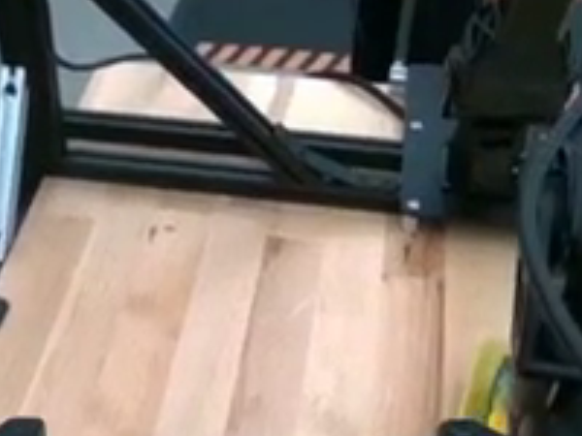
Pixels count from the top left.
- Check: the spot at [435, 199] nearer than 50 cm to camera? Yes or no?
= no
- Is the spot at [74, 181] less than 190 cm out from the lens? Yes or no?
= yes
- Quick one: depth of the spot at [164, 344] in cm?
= 66.6
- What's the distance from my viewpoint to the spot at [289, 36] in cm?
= 261.0
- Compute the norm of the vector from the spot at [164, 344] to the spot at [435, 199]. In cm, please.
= 25.4
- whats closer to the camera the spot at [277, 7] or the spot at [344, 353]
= spot at [344, 353]
